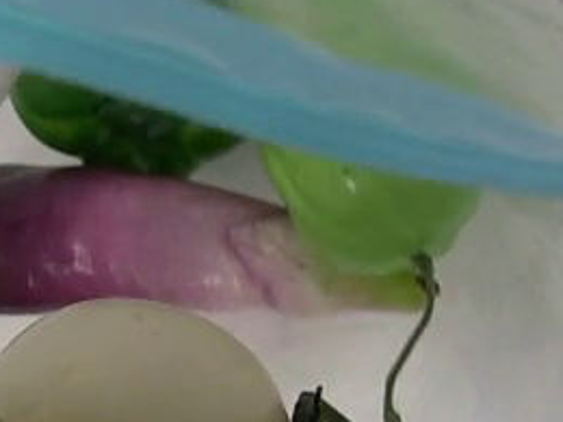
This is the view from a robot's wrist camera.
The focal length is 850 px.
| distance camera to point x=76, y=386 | 12.3 centimetres. |
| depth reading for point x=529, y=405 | 26.1 centimetres. |
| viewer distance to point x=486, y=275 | 26.6 centimetres. |
